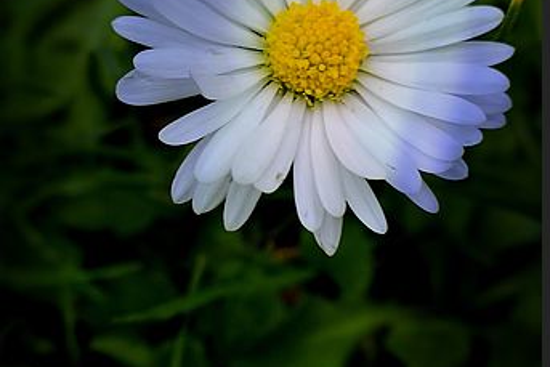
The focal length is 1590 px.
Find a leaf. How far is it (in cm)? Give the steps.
Pixel: (214, 295)
Edges: (116, 321), (305, 273)
Size in the image = sqrt((305 - 116)^2 + (321 - 273)^2) = 195 px
True size: about 1.4 cm
Depth = focal length * true size / size in the image = 1590 * 1.4 / 195 = 11.4 cm
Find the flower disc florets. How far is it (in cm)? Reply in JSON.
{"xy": [315, 50], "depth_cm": 10.5}
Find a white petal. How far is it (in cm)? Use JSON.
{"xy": [438, 76], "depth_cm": 10.3}
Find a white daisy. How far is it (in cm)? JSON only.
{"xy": [313, 50], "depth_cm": 10.5}
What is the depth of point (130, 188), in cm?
12.9
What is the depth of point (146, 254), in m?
0.132
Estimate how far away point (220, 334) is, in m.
0.125
